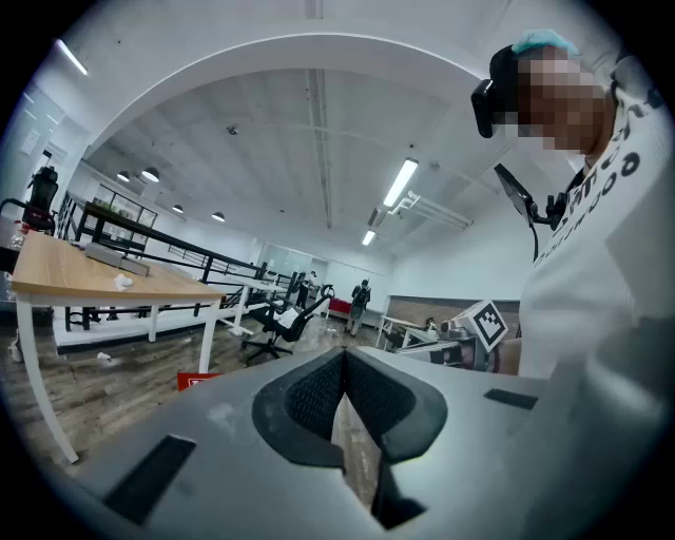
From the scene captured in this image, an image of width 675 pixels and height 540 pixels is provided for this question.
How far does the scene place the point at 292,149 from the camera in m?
2.830

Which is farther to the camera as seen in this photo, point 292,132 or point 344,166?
point 344,166

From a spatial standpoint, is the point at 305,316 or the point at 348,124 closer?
the point at 305,316

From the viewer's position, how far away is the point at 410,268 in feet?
15.263

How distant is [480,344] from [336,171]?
12.393 feet

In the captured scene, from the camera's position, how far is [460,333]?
202 millimetres

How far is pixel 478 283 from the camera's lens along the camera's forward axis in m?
2.025

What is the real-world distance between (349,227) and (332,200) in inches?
62.03

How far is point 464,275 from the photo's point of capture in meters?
2.390

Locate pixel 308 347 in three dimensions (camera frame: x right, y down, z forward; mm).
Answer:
(-538, 1300, 2452)

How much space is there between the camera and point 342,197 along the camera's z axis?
4.150m

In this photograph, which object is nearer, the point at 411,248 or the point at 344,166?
the point at 344,166

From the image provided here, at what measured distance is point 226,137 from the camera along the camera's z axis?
257.6cm

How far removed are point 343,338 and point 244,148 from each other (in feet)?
16.930

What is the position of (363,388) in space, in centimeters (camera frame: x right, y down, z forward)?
(1.3, 7.1, 8.2)

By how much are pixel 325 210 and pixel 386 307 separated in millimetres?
4149

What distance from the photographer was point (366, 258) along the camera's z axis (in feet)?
20.110

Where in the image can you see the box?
[197,381]
